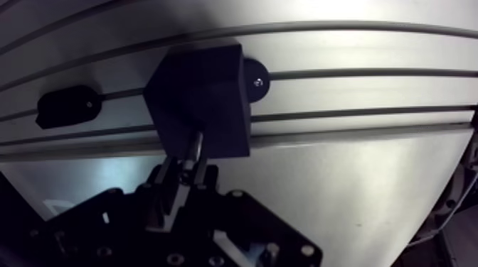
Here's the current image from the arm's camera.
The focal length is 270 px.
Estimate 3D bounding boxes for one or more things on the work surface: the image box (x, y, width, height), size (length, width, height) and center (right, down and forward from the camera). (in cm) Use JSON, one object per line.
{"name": "black plastic part", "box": [36, 85, 67, 44], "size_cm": [9.7, 4.0, 2.4], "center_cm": [-20.6, -3.2, 27.6]}

